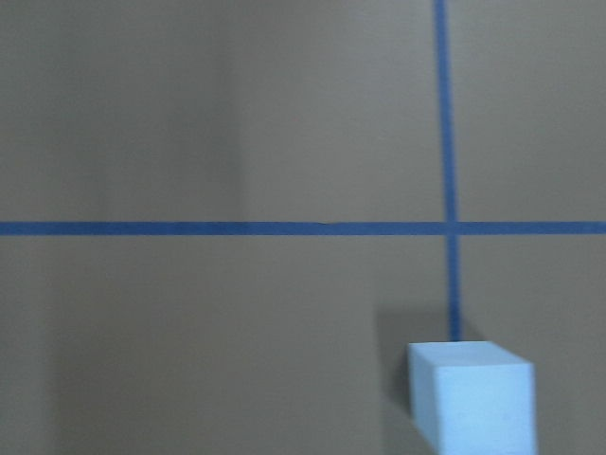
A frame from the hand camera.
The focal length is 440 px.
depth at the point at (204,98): 0.32 m
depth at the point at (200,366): 0.33 m
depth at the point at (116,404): 0.32 m
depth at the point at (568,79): 0.34 m
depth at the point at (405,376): 0.33 m
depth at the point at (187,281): 0.32 m
